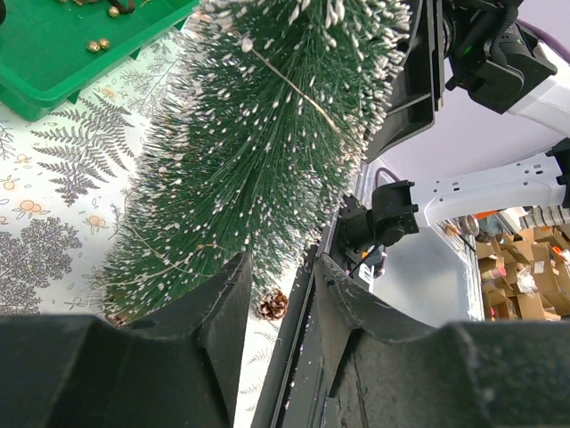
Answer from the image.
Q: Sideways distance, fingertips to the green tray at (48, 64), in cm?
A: left: 27.8
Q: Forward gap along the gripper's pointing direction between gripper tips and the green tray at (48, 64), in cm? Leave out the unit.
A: 31.2
